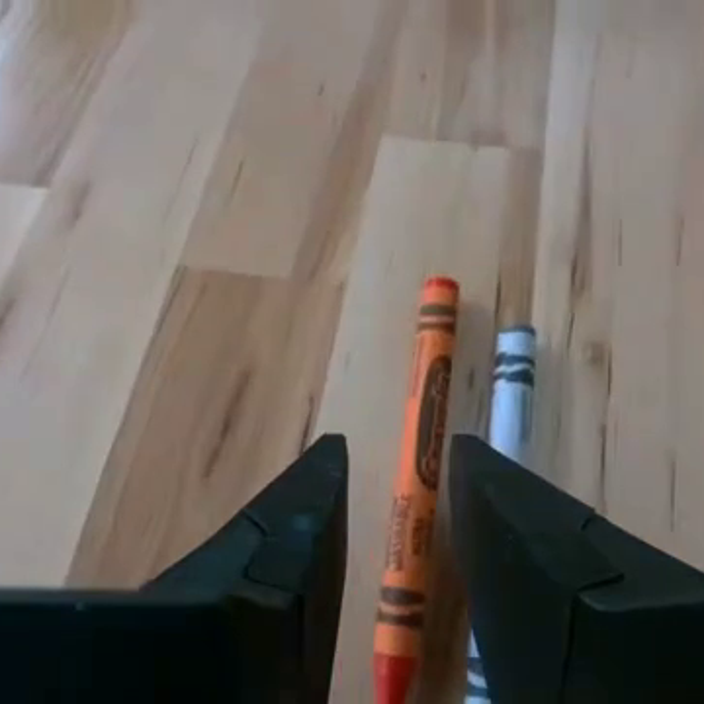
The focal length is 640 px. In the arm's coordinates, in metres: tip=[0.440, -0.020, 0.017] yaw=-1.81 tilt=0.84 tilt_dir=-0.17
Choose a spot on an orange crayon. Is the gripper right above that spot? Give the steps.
Orange crayon: pixel (409, 540)
Where the gripper would land: (404, 497)
Offset right in the image ≈ 0.001 m
Offset up in the image ≈ -0.008 m
Image right, in the arm's axes = (cos(yaw), sin(yaw)) = (cos(-1.81), sin(-1.81)) = (-0.237, -0.972)
Image up, in the arm's axes = (-sin(yaw), cos(yaw)) = (0.972, -0.237)
Move = offset right × image right + offset up × image up = 0.001 × (-0.237, -0.972) + (-0.008) × (0.972, -0.237) = (-0.008, 0.001) m
Goal = tip + move = (0.440, -0.020) + (-0.008, 0.001) = (0.432, -0.019) m
Distance to move = √((-0.008)² + 0.001²) = 0.008 m
Lined up (within 0.02 m)? 0.008 < 0.02, so yes
